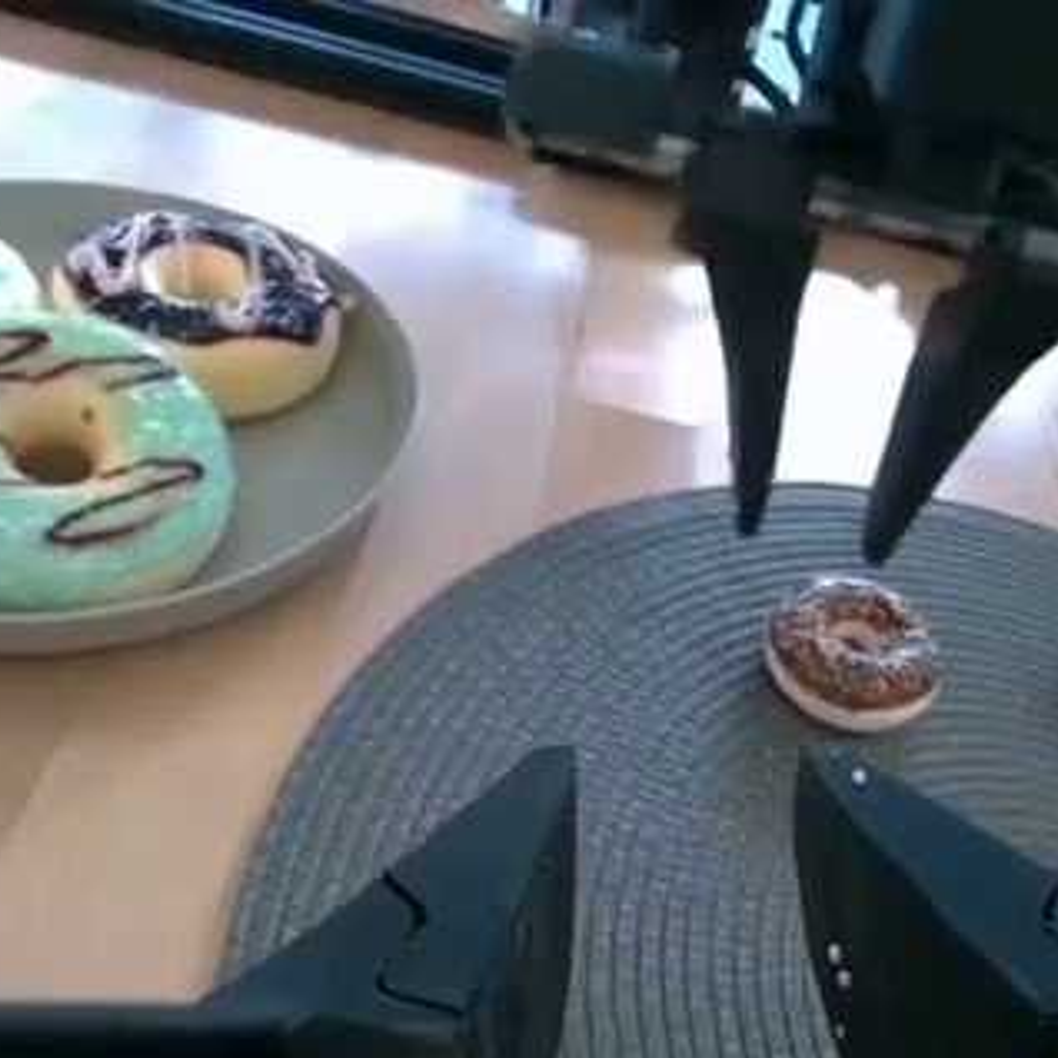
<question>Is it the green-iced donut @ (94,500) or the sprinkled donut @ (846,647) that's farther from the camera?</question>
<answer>That would be the sprinkled donut.</answer>
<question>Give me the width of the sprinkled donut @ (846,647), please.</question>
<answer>Probably around 1.8 inches.</answer>
